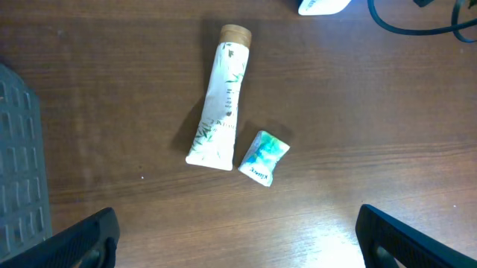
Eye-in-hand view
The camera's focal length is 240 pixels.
the on-screen vertical direction for getting the grey bin at (25,220) to the green packet is up
In this picture, the grey bin at (25,220) is positioned, with respect to the green packet, to the left.
